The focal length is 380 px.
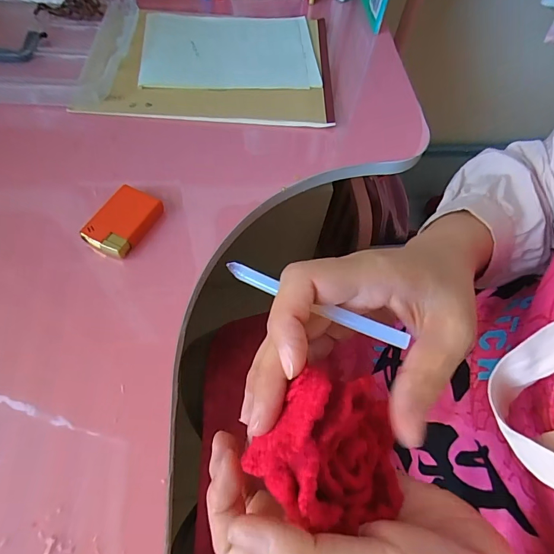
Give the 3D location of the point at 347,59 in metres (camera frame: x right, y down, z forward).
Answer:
(0.096, -0.297, 0.518)

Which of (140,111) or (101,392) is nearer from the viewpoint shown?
(140,111)

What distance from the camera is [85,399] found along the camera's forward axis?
46.99 inches

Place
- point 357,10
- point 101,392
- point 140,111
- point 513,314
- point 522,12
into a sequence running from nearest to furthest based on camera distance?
point 513,314, point 140,111, point 357,10, point 522,12, point 101,392

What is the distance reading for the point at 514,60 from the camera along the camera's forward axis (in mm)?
947

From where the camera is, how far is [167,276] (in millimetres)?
1160

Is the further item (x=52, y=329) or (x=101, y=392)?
(x=101, y=392)

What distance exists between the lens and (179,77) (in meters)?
0.411

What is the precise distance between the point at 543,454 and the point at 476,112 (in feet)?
3.602

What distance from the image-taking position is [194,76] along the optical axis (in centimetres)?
40.7

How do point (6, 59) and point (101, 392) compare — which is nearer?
point (6, 59)

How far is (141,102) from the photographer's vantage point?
14.84 inches

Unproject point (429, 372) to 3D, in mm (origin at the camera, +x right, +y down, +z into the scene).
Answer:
(67, 42, 167)

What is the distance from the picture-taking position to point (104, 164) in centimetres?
67.7

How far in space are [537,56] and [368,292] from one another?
3.809ft

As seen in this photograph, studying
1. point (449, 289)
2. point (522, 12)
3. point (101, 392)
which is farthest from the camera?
point (101, 392)

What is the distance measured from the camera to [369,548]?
0.137 metres

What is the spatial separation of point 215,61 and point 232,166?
32.7 centimetres

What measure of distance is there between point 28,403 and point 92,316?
30.9 cm

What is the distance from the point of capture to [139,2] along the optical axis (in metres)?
0.479

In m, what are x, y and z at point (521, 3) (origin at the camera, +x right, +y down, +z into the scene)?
(0.529, -0.592, 0.823)

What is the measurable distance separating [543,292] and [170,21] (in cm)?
47.3

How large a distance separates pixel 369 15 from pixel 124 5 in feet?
0.990
